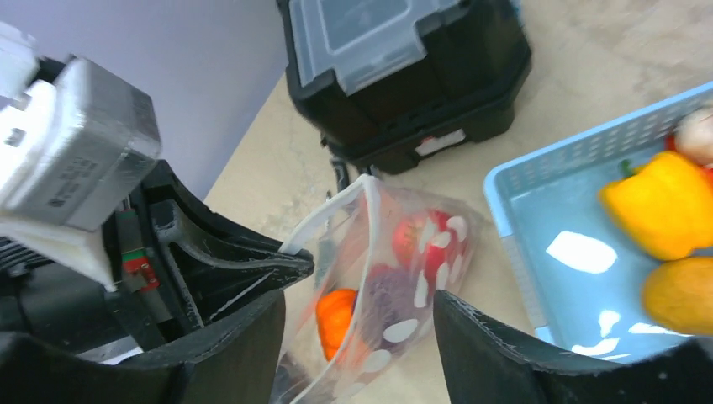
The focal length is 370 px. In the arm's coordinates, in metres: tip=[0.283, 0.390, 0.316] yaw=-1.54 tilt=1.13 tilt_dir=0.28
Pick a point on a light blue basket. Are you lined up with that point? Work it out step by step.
Light blue basket: at (583, 268)
Going straight down, the gripper lands at: (484, 317)
Offset right in the image ≈ 0.101 m
Offset up in the image ≈ 0.043 m
Image right, in the arm's axes = (cos(yaw), sin(yaw)) = (cos(-1.54), sin(-1.54)) = (0.031, -1.000)
Image up, in the arm's axes = (-sin(yaw), cos(yaw)) = (1.000, 0.031)
Move = offset right · image right + offset up · image up = 0.101 · (0.031, -1.000) + 0.043 · (1.000, 0.031) = (0.046, -0.100) m
Target = tip + move = (0.283, 0.390) + (0.046, -0.100) = (0.329, 0.290) m
Length of the move = √(0.046² + (-0.100)²) = 0.110 m
Lined up (within 0.02 m)? 0.110 ≥ 0.02, so no
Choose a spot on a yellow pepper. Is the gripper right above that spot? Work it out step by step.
Yellow pepper: at (657, 202)
Going straight down, the gripper lands at: (484, 317)
Offset right in the image ≈ 0.158 m
Offset up in the image ≈ 0.081 m
Image right, in the arm's axes = (cos(yaw), sin(yaw)) = (cos(-1.54), sin(-1.54)) = (0.031, -1.000)
Image up, in the arm's axes = (-sin(yaw), cos(yaw)) = (1.000, 0.031)
Move = offset right · image right + offset up · image up = 0.158 · (0.031, -1.000) + 0.081 · (1.000, 0.031) = (0.086, -0.155) m
Target = tip + move = (0.283, 0.390) + (0.086, -0.155) = (0.369, 0.235) m
Length of the move = √(0.086² + (-0.155)²) = 0.177 m
Lined up (within 0.02 m)? 0.177 ≥ 0.02, so no
